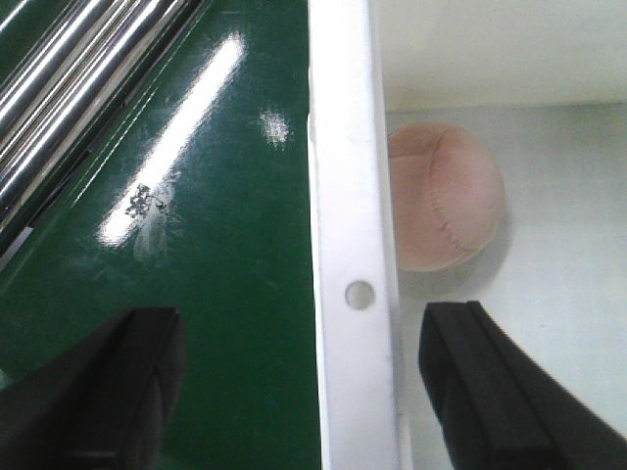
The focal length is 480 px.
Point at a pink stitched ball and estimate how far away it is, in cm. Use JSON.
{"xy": [446, 201], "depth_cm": 27.0}
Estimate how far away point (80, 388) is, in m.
0.08
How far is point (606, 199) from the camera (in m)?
0.33
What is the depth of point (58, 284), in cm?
35.7
